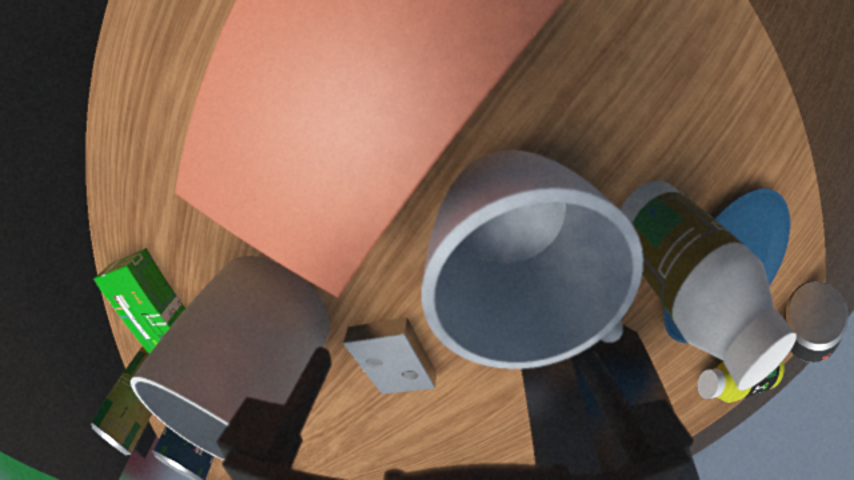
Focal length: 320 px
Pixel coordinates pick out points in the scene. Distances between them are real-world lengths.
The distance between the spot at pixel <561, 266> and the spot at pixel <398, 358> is 119 mm.
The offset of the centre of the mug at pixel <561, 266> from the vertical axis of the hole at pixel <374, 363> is 133 mm.
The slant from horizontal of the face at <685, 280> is 89 deg.
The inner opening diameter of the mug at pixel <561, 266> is 72 mm.
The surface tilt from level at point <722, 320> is 63 deg.
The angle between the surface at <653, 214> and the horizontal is 90 deg.
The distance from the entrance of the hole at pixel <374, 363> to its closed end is 3 mm.
